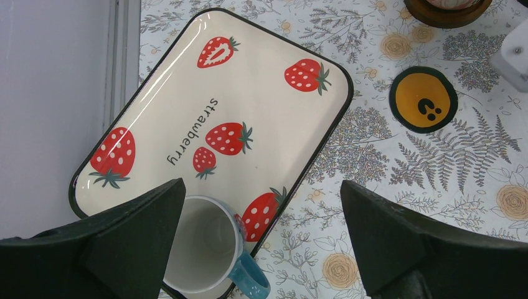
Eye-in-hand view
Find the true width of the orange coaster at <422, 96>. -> around 8.4 cm
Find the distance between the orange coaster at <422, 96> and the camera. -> around 34.4 cm
